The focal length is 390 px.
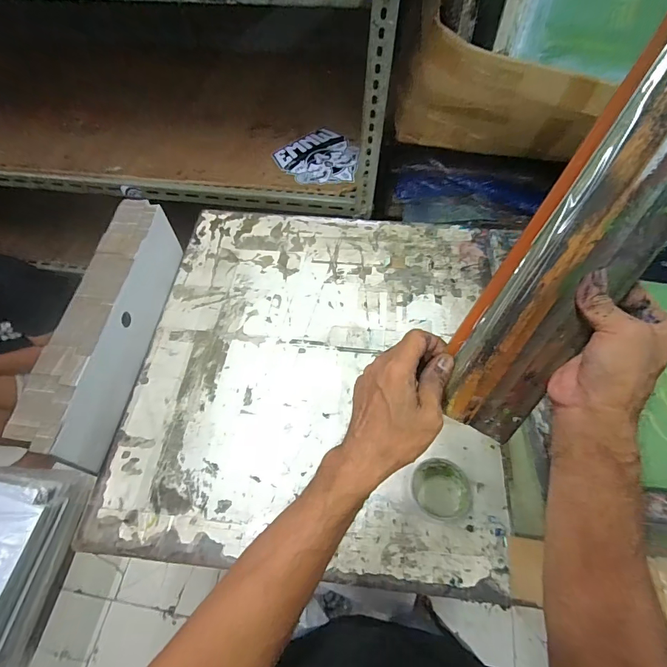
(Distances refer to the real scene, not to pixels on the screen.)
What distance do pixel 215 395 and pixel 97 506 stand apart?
23.7 centimetres

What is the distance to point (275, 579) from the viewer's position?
0.29 metres

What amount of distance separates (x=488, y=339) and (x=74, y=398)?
548 mm

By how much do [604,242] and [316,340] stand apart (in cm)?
51.3

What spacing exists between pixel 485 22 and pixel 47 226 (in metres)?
1.39

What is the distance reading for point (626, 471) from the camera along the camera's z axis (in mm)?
275

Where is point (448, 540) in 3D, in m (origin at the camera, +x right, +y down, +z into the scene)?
(0.167, 0.303, 0.568)

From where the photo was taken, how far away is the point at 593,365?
27.6 cm

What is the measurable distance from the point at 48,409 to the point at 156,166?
0.65 m

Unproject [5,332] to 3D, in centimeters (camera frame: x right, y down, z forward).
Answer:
(-105.7, -0.3, 125.3)

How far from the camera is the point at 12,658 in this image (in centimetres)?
103.4

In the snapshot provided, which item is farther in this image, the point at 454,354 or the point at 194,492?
the point at 194,492

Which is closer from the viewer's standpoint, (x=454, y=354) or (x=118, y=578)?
(x=454, y=354)

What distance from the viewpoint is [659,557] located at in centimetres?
54.8

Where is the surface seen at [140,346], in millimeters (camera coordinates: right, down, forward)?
(-353, 24, 709)

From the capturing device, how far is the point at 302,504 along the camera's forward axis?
312 millimetres

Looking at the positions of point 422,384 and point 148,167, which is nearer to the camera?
point 422,384

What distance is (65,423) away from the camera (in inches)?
20.81

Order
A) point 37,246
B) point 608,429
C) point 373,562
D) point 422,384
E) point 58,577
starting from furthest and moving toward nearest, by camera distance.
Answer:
point 37,246 → point 58,577 → point 373,562 → point 422,384 → point 608,429

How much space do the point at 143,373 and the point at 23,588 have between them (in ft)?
2.81

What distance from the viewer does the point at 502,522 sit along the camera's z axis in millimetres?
575

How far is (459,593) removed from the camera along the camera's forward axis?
53.7 cm

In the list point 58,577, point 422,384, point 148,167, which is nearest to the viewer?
point 422,384
